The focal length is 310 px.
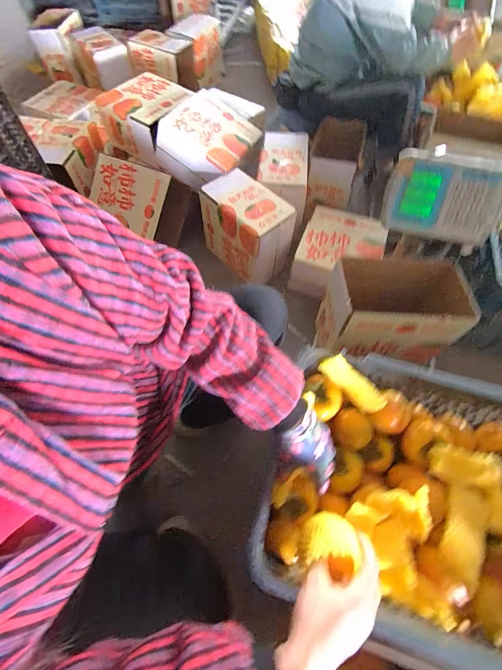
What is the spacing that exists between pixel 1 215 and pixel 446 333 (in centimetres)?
74.3

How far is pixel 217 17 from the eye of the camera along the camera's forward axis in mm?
1709

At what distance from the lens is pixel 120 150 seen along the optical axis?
1.18m

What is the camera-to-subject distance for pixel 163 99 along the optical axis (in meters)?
1.08

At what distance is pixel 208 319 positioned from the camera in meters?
0.36

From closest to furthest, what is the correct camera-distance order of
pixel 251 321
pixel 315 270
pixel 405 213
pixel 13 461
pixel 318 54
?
pixel 13 461 < pixel 251 321 < pixel 405 213 < pixel 315 270 < pixel 318 54

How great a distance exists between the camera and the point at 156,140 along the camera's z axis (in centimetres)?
100.5

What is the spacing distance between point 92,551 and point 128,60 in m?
1.99

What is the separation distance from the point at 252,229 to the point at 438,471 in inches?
27.02

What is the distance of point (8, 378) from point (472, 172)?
0.89m

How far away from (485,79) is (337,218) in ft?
2.96

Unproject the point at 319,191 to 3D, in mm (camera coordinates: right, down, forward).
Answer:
(250, -526, 1112)

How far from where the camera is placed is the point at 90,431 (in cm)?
24.7

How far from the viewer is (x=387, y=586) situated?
1.574 feet

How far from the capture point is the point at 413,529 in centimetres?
47.6

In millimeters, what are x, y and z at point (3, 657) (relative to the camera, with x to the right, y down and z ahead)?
(-160, 207, 204)

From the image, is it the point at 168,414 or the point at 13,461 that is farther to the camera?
the point at 168,414

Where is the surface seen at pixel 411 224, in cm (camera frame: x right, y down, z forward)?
(37.7, -26.1, 71.9)

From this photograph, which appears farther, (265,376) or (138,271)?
(265,376)

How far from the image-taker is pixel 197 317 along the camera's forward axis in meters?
0.36

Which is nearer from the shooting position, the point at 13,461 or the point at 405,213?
the point at 13,461

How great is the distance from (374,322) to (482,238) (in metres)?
0.34

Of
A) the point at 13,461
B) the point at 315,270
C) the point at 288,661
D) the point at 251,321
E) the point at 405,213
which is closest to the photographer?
the point at 13,461
